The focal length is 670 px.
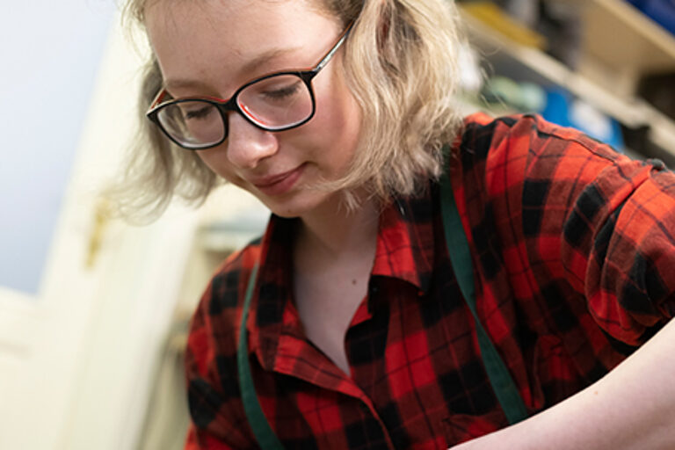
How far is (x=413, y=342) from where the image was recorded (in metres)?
0.78

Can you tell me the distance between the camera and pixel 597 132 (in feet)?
7.82

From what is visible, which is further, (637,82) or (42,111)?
(637,82)

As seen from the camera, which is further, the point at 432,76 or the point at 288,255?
the point at 288,255

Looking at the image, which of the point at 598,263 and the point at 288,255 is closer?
the point at 598,263

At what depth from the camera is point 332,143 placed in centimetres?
73

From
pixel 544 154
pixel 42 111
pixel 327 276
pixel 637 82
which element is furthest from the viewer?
pixel 637 82

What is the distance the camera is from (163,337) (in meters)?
1.90

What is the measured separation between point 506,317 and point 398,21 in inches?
14.4

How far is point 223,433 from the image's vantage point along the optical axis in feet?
3.04

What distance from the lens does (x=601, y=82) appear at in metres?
2.90

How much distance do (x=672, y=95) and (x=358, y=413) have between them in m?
2.49

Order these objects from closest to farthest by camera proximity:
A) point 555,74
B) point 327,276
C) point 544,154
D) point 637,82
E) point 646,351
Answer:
point 646,351 → point 544,154 → point 327,276 → point 555,74 → point 637,82

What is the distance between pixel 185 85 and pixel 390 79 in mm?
236

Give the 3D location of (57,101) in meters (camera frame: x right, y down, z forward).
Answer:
(-0.75, -0.33, 1.80)

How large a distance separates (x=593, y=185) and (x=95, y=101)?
157cm

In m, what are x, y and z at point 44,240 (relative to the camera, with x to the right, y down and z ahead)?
(-0.79, 0.04, 1.79)

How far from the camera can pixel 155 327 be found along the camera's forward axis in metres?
1.88

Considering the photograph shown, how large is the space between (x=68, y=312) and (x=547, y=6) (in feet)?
5.81

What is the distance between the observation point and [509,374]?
734 millimetres

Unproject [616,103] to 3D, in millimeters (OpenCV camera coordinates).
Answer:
(1101, -480, 2631)

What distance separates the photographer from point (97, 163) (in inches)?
72.8

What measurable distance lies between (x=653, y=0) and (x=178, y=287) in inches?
77.7
